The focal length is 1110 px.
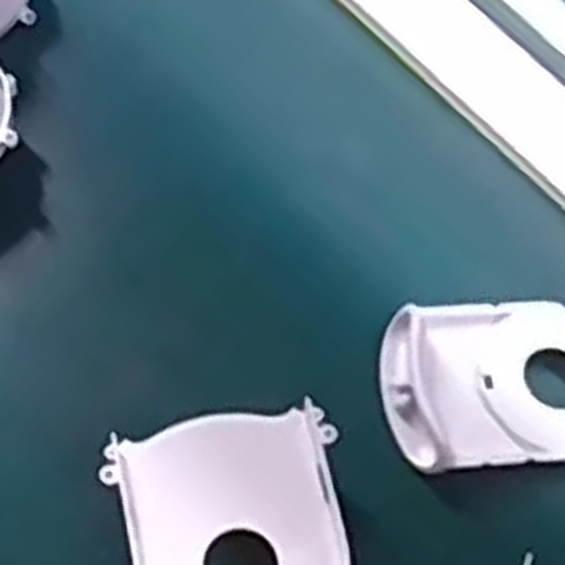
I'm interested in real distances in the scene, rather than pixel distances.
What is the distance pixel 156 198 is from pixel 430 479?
0.15 metres

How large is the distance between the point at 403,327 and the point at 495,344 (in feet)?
0.11

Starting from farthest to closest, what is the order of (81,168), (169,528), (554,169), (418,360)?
(554,169) > (81,168) > (418,360) > (169,528)

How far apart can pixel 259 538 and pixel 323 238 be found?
126mm

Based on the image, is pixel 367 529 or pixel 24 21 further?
pixel 24 21

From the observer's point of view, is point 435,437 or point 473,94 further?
point 473,94

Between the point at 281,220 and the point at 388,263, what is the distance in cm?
4.4

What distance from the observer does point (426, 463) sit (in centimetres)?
37.6

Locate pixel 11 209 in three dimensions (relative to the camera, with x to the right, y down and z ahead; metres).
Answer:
(-0.100, -0.027, 0.407)

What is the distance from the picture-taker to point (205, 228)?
0.42 meters

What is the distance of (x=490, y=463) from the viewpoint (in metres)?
0.38

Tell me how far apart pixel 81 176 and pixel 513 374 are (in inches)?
6.94

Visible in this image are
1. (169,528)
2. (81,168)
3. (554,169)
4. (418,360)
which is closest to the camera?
(169,528)

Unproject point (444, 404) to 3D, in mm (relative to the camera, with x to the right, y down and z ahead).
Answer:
(55, 42, 381)

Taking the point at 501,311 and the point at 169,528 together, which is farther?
the point at 501,311

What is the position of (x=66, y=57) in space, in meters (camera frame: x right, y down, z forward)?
(-0.086, -0.090, 0.441)

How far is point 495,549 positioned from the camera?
37.3cm

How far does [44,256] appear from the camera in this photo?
40.4 cm

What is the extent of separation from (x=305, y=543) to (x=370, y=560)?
2.9 centimetres

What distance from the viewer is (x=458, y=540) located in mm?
373

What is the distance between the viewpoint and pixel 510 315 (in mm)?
400

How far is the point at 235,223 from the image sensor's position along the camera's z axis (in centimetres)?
42.3

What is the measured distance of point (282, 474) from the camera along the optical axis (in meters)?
0.36
